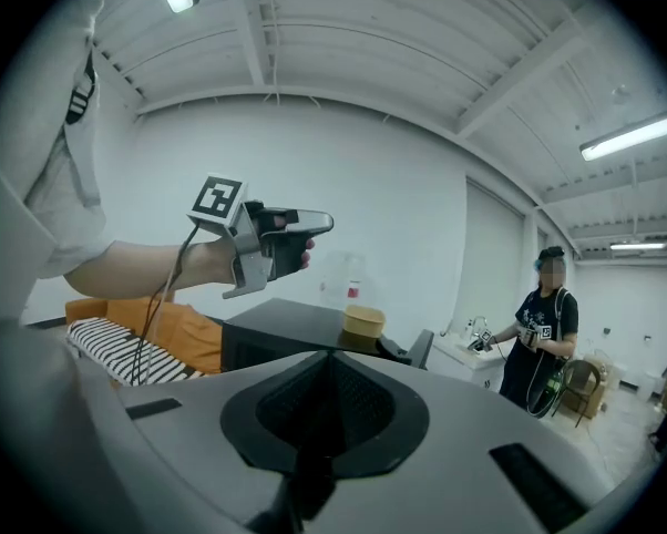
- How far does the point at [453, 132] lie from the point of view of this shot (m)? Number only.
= 1.128
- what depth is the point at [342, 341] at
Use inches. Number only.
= 13.8
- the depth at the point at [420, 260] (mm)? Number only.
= 1290
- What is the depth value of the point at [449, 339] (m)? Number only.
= 1.180
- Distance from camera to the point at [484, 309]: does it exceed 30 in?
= Yes.
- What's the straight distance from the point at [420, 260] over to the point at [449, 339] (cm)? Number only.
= 72.1
